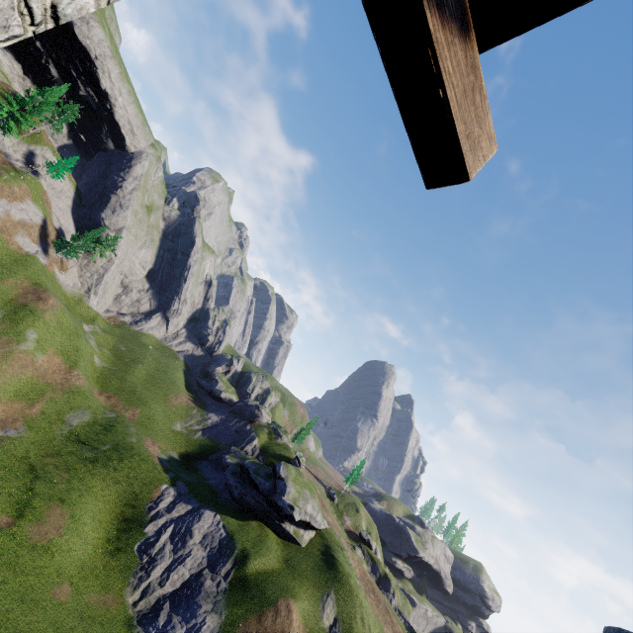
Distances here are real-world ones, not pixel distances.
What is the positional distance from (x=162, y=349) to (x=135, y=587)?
50.0 m

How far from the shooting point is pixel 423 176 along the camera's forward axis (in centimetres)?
185

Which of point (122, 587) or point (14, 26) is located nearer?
point (14, 26)

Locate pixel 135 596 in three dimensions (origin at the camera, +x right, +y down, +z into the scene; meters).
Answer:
(-16.57, 25.75, 29.06)

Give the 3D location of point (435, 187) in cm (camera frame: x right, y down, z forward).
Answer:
(70, -75, 185)

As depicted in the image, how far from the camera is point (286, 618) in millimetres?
31344

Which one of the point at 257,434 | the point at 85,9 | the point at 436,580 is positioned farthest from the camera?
the point at 436,580

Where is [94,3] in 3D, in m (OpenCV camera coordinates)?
(-2.36, -3.33, 3.37)

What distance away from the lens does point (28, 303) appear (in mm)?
43625

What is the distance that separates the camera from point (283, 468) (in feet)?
148

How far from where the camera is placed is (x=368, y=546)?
61500 millimetres

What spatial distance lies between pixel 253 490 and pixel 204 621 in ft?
54.2

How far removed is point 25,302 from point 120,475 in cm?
2727

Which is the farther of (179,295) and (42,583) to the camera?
(179,295)

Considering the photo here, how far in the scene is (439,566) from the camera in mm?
75938

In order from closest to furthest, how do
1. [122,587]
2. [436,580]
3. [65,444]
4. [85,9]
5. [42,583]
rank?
[85,9]
[42,583]
[122,587]
[65,444]
[436,580]

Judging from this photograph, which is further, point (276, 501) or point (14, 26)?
point (276, 501)

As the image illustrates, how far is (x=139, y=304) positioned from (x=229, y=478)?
49.1 metres

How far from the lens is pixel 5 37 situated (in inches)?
119

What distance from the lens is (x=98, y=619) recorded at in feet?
81.8

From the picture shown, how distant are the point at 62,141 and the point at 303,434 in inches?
3378

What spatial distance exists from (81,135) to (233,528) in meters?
84.6

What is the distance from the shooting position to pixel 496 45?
1511mm
